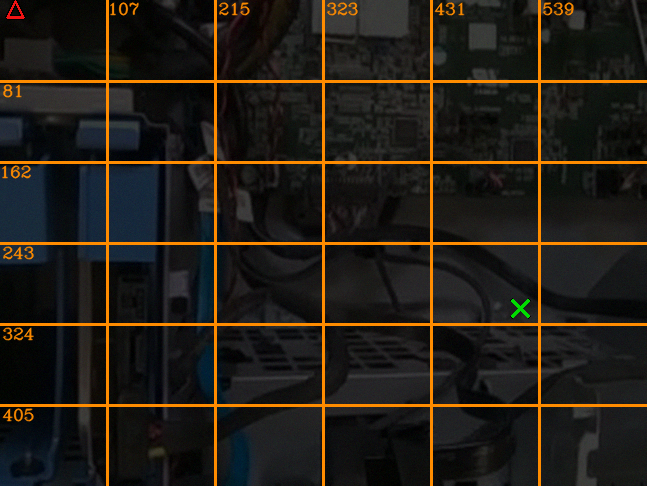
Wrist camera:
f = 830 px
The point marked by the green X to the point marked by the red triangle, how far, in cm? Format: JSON {"answer_cm": 26.1}
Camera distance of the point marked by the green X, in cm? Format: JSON {"answer_cm": 40.3}
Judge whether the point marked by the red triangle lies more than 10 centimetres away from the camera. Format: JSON {"answer": true}
